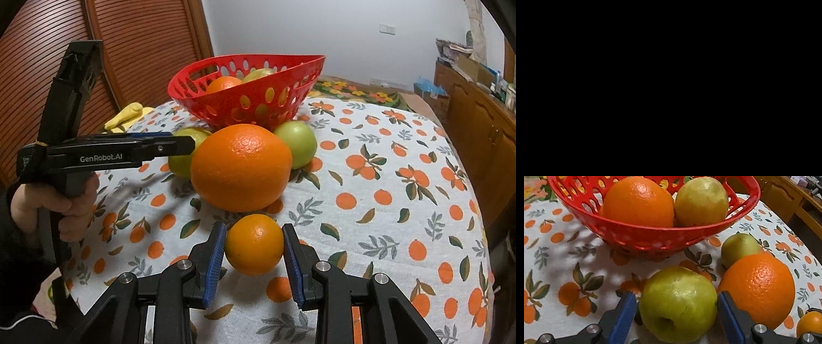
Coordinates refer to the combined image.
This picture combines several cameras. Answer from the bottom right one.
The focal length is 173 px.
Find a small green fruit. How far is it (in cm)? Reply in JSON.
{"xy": [739, 248], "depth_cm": 18.6}
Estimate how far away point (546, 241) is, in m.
0.182
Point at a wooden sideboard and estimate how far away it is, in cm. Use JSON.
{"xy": [791, 190], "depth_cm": 105.4}
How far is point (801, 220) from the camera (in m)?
1.189
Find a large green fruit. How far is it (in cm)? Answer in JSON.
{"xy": [677, 305], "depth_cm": 10.9}
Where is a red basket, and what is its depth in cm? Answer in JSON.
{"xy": [651, 238], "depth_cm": 12.1}
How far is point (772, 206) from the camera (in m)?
1.255
